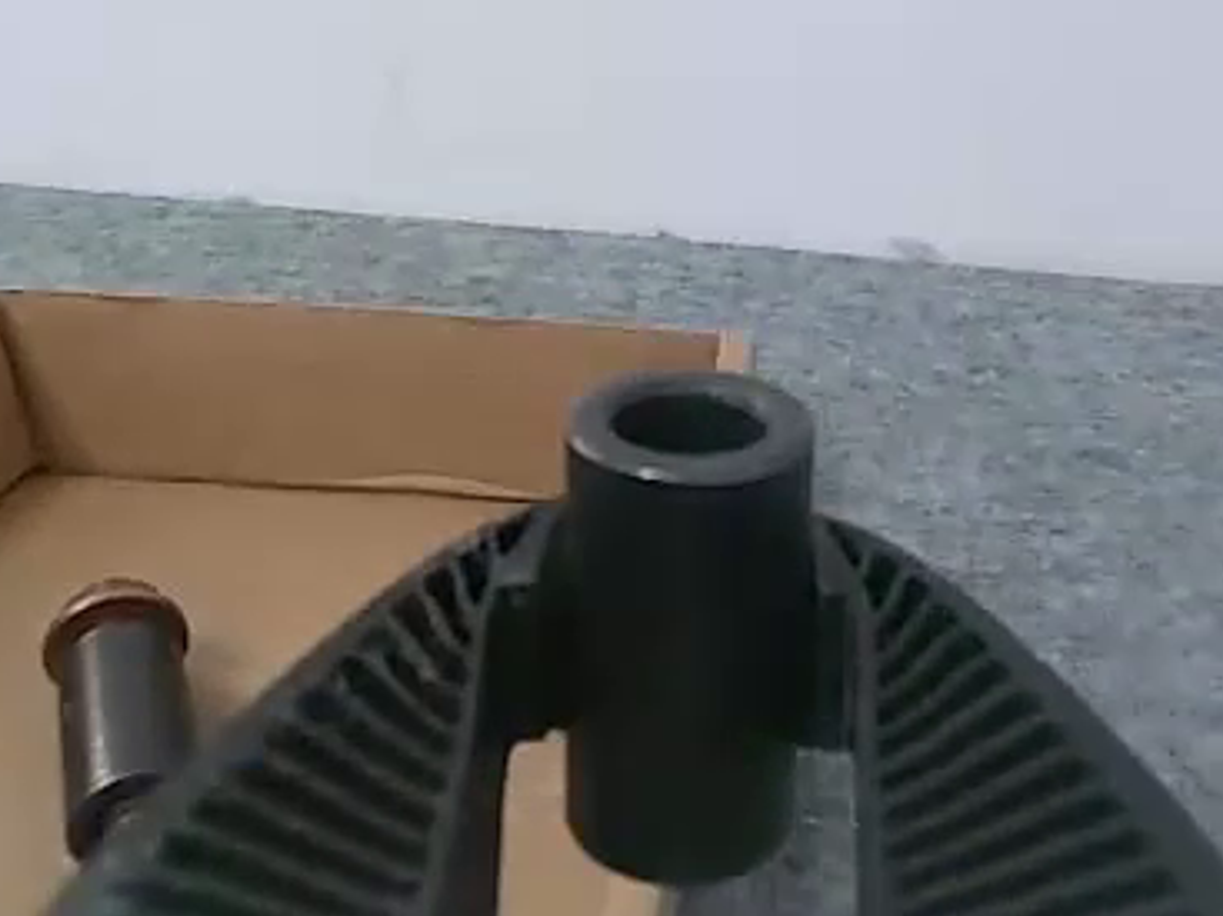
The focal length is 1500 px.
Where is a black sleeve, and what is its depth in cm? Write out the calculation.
Pixel: (688, 681)
Edge pixels: (661, 375), (714, 879)
Span in pixels = √((714 − 661)² + (879 − 375)²) = 507 px
Physical span ≈ 3.9 cm
Depth = focal length × physical span ÷ span in pixels = 1500 × 3.9 ÷ 507 = 11.5 cm
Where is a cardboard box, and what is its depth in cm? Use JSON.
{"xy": [341, 398], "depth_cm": 29.1}
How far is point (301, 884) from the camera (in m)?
0.082
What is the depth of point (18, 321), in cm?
29.0
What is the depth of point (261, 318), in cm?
28.6
